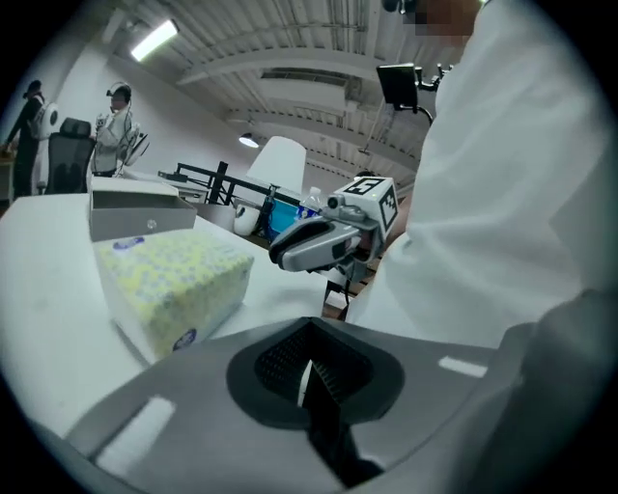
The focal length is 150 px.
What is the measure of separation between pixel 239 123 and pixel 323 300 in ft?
17.031

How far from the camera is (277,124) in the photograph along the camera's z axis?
9.691 ft

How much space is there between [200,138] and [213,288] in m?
4.803

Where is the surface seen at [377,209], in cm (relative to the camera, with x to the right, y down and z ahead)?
(8.5, -4.6, 17.0)

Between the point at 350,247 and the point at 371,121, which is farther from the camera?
the point at 371,121

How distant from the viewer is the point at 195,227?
13.87 inches

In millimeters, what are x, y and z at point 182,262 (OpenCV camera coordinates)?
(-100, 13, 94)

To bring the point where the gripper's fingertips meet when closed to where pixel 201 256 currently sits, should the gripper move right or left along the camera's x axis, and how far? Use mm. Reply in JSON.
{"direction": "left", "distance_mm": 106}

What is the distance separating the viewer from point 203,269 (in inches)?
4.03

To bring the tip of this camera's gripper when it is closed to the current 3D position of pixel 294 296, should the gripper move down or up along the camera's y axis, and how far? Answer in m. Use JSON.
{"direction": "down", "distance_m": 0.038}

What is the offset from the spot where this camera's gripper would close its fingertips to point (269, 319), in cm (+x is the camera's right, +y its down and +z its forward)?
(-6.0, 4.6, 7.0)

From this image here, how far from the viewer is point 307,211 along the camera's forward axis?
424 mm

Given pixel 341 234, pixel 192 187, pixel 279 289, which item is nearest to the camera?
pixel 341 234

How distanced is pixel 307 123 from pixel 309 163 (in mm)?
1659

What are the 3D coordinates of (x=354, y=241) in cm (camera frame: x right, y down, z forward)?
(5.8, -0.6, 17.7)

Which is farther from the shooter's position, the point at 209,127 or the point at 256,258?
the point at 209,127

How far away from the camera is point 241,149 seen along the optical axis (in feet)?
13.131

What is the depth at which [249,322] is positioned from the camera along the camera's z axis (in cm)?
16.2

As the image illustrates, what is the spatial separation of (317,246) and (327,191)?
191.11 inches

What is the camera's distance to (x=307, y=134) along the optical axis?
10.911 ft

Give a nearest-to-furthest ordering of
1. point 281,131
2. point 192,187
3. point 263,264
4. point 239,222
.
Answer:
1. point 263,264
2. point 239,222
3. point 192,187
4. point 281,131

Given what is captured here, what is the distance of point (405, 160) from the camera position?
264.7 centimetres

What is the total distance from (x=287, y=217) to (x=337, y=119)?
3238 mm

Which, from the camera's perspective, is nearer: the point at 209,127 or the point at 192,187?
the point at 192,187

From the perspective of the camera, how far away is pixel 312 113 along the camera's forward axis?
100.66 inches

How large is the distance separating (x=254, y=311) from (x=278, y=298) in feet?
0.176

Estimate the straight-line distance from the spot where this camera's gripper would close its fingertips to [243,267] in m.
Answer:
0.096
